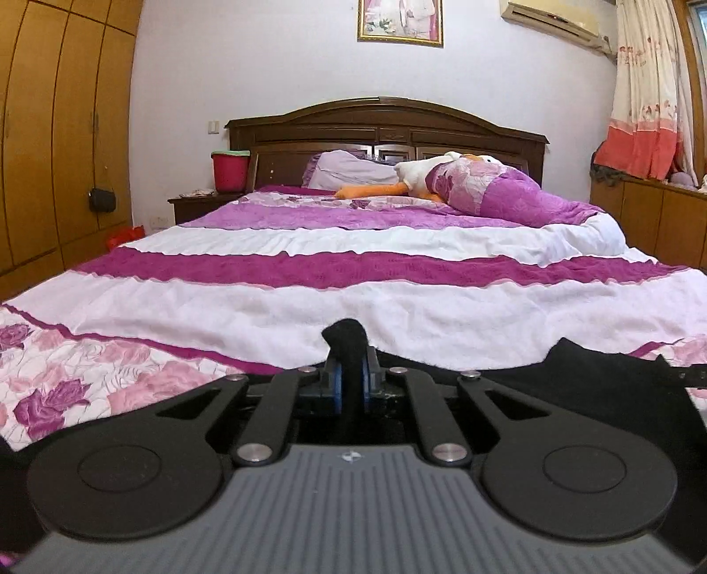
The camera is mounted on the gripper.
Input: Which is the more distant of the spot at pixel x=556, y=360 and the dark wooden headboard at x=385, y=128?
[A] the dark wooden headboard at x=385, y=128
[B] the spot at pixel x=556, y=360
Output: [A] the dark wooden headboard at x=385, y=128
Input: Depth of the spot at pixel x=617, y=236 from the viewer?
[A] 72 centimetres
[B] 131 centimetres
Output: [A] 72 centimetres
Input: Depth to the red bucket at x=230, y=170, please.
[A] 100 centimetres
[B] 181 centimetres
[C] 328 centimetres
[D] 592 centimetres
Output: [B] 181 centimetres
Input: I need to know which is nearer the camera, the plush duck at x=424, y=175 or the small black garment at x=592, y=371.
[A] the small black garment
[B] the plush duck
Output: [A] the small black garment
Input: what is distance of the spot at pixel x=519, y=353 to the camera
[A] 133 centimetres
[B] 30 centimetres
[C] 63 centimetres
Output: [B] 30 centimetres
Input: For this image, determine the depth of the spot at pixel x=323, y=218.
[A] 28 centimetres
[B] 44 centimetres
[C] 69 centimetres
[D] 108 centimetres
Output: [D] 108 centimetres
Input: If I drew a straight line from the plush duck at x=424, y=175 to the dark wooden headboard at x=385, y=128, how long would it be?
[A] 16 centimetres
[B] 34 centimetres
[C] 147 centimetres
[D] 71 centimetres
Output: [D] 71 centimetres
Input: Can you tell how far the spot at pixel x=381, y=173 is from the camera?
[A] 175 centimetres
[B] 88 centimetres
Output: [A] 175 centimetres
